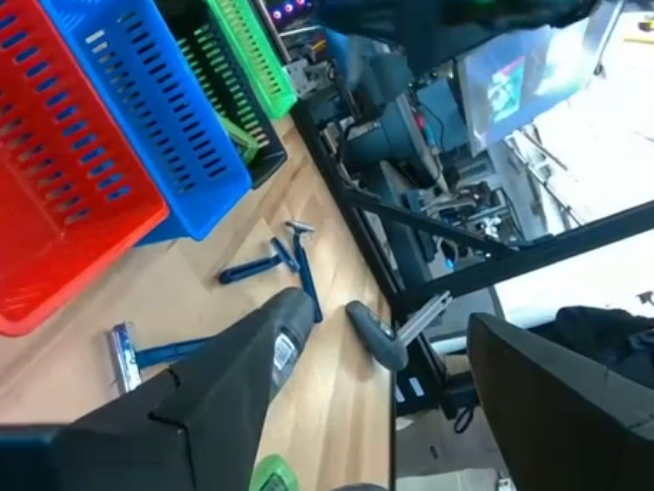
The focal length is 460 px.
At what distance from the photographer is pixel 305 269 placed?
1.805 feet

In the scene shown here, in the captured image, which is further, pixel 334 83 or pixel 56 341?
pixel 334 83

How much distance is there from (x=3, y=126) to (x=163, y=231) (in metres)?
0.093

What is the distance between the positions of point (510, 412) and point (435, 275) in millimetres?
914

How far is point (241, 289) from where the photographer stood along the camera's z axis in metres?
0.413

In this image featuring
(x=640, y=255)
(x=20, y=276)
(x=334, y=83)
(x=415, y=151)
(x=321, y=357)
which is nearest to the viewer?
(x=20, y=276)

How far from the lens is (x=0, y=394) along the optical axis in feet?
0.654

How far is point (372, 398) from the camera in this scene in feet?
2.044

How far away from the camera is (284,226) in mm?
555

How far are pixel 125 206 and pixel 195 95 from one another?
13.1 centimetres

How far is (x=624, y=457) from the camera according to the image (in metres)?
0.058

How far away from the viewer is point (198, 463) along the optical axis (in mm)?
62

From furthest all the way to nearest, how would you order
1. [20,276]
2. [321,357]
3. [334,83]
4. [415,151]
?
[415,151] > [334,83] > [321,357] > [20,276]

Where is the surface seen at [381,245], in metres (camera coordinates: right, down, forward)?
(0.108, 0.000, 0.928)

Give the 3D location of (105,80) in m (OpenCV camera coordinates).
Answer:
(-0.164, -0.122, 0.343)

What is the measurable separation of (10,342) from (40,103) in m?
0.117

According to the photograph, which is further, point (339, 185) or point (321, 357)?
point (339, 185)

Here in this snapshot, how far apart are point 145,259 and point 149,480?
11.22 inches

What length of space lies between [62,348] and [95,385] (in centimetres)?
2.7

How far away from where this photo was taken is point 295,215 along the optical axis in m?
0.608

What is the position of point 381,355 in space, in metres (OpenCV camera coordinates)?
(0.076, 0.155, 0.651)

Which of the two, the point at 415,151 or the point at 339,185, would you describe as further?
the point at 415,151

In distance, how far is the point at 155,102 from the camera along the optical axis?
34.6cm
